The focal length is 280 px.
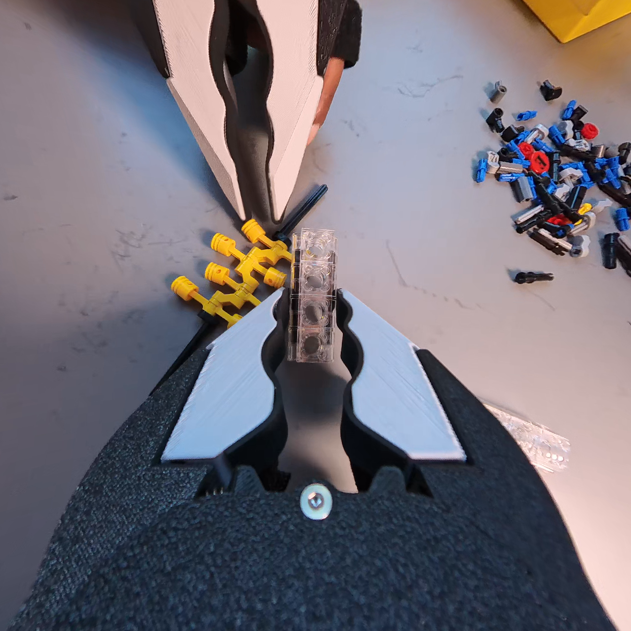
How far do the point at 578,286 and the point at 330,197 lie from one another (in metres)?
0.172

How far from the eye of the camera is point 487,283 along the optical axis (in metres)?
0.176

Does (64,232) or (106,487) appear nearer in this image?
(106,487)

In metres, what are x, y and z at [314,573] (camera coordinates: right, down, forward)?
(0.000, 0.040, 0.042)

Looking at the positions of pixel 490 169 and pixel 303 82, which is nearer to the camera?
pixel 303 82

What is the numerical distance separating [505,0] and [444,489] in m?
0.382

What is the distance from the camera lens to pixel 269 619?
0.125 feet

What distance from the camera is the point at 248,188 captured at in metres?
0.172

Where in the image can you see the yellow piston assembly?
(219, 273)

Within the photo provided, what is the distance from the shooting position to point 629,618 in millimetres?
137

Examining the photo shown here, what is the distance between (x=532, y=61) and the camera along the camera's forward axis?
231 mm

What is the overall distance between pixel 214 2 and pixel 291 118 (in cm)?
4.6

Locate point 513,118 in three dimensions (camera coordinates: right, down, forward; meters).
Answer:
(0.148, -0.147, 0.214)

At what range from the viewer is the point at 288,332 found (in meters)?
0.138

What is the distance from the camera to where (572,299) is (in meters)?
0.180

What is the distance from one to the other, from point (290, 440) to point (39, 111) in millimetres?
236

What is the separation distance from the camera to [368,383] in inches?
3.23

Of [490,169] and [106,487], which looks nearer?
[106,487]
